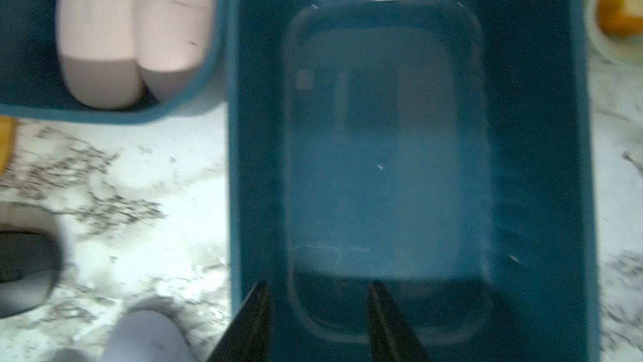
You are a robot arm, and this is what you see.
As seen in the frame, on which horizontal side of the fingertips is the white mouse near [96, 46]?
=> left
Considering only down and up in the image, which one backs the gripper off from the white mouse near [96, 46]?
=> down
